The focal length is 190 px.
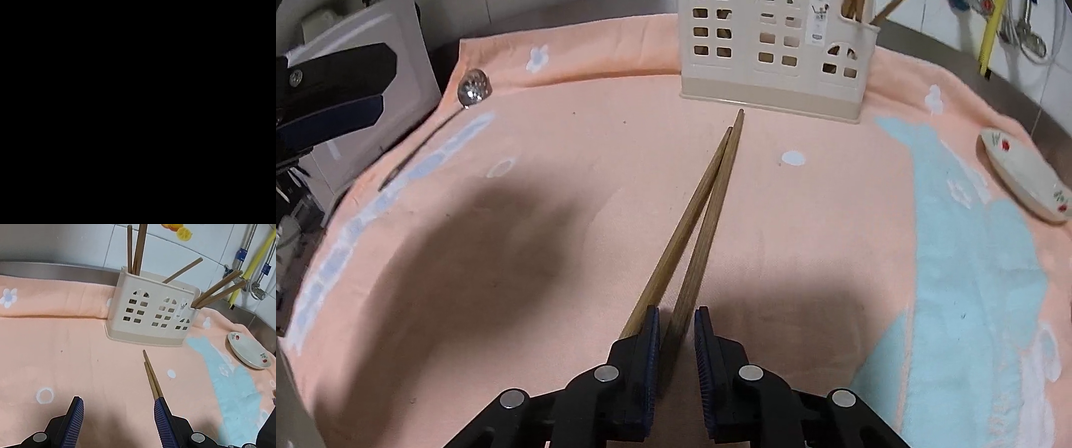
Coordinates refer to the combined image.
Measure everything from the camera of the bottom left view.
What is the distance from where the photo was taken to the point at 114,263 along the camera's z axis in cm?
42.1

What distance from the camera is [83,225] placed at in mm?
342

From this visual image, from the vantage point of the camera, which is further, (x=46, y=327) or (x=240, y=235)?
(x=240, y=235)

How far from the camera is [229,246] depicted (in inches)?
18.98

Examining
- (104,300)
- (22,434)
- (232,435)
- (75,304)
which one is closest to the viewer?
(22,434)

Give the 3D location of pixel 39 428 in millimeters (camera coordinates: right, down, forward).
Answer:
(-116, 110, 180)

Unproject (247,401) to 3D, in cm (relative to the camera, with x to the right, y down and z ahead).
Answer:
(26.1, 14.3, 36.2)

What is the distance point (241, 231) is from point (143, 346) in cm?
48.5

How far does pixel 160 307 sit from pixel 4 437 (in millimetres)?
339

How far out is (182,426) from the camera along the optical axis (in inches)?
3.38

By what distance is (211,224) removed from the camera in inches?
16.62

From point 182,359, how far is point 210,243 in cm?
33.9

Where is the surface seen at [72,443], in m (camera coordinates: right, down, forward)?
(-0.032, 0.054, 0.078)

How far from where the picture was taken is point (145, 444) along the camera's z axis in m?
0.21

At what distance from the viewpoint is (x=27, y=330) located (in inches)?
12.62

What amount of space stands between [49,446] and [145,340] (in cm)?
34.9

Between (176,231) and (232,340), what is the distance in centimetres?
39.1

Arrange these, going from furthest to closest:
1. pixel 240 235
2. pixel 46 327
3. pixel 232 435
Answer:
pixel 240 235, pixel 46 327, pixel 232 435

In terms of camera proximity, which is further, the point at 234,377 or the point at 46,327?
the point at 234,377

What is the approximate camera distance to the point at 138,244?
0.876 ft

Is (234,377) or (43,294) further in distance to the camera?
(234,377)

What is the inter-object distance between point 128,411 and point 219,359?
33.4 centimetres

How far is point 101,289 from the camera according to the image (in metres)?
0.41
